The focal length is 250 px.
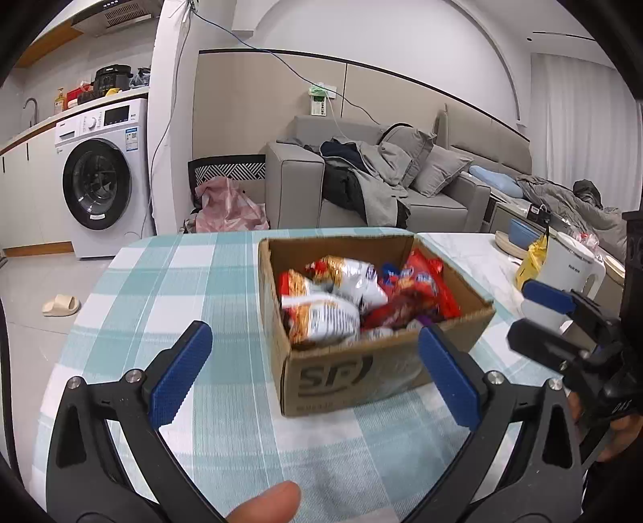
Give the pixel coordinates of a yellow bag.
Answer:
(533, 262)

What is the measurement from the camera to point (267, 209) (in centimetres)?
171.1

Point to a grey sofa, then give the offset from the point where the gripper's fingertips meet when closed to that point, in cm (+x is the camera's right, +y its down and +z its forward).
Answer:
(439, 213), offset (78.8, -31.0, 130.7)

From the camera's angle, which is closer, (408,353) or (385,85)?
(408,353)

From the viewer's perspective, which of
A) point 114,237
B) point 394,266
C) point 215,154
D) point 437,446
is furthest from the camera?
point 215,154

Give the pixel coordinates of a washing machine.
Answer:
[105,181]

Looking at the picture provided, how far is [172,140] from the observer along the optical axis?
3.446 ft

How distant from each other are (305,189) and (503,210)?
1143 mm

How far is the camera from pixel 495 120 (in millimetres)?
1964

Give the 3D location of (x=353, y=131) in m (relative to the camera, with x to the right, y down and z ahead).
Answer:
(0.269, -0.909, 1.632)

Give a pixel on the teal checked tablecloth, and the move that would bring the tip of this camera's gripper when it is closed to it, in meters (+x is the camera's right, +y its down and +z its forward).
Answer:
(201, 282), offset (-0.199, 0.010, 0.269)

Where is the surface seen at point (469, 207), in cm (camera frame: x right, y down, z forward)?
(110.6, -35.3, 151.9)

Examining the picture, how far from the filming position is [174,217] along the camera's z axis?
126.6 cm

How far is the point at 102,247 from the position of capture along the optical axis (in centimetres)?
115.9

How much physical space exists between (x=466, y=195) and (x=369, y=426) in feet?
5.894

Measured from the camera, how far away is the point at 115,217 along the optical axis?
3.483 feet

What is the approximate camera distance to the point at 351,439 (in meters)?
0.198

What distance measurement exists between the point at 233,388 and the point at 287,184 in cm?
101.9

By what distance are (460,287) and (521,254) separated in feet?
3.033

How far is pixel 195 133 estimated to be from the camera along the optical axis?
1482mm

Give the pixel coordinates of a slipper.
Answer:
[60, 306]

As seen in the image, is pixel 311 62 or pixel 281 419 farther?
pixel 311 62

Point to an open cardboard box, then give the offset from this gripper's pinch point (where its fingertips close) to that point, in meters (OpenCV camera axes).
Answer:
(362,374), offset (0.040, 0.066, 0.062)
